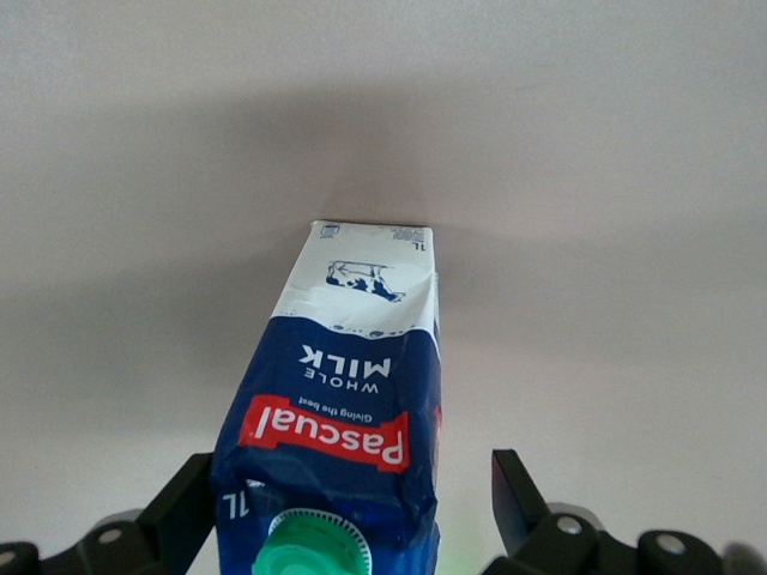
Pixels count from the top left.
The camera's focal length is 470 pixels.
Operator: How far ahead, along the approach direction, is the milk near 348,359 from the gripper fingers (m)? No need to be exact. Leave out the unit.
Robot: 0.02
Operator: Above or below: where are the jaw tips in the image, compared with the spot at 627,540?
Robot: Above.
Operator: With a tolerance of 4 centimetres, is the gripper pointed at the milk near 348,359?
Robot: Yes.
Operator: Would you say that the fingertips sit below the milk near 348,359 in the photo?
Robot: Yes.
